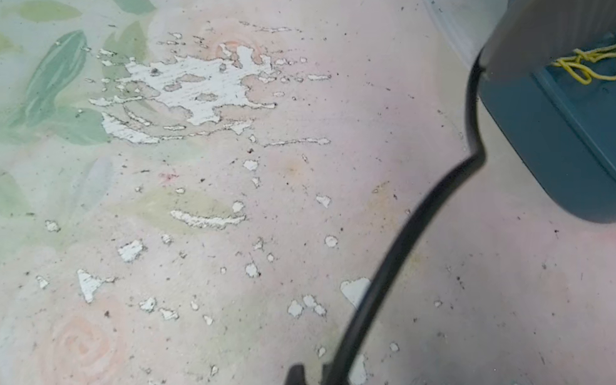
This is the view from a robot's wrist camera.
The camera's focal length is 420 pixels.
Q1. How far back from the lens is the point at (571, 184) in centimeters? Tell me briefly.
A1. 26.0 centimeters, roughly.

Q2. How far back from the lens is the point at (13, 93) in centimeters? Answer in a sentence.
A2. I'd estimate 24.0 centimeters.

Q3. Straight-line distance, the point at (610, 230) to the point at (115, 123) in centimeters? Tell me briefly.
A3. Best guess: 32.9 centimeters.

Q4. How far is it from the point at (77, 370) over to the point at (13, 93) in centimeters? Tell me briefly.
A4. roughly 14.7 centimeters

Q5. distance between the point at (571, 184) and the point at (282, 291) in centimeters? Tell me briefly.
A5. About 18.5 centimeters, straight-line.

